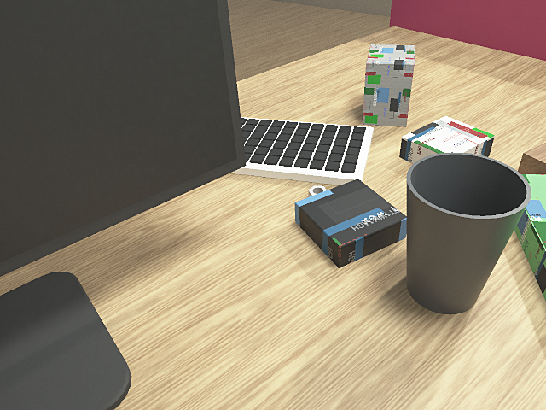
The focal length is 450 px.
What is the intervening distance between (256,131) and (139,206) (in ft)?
0.97

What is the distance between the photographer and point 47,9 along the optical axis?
0.837 ft

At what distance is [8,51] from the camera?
9.95 inches

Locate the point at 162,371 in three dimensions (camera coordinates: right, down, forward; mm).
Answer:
(-86, 129, 348)

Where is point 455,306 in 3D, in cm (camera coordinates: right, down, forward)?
(14.9, 8.2, 36.5)

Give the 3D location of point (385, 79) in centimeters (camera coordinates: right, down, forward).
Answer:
(15.0, -16.9, 60.0)

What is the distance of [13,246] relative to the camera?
306mm

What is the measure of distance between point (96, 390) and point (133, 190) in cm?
14.9

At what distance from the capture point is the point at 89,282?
43.0 centimetres

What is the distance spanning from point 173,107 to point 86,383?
0.705 feet

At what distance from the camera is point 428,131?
55.8 cm

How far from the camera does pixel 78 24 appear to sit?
268 millimetres

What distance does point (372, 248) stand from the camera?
43.1cm

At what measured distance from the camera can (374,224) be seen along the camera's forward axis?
42.9 cm

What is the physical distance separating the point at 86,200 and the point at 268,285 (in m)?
0.17

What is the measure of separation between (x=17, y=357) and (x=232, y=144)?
24.2cm

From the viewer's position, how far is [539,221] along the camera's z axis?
0.41 meters

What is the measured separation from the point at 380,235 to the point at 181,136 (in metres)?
0.21
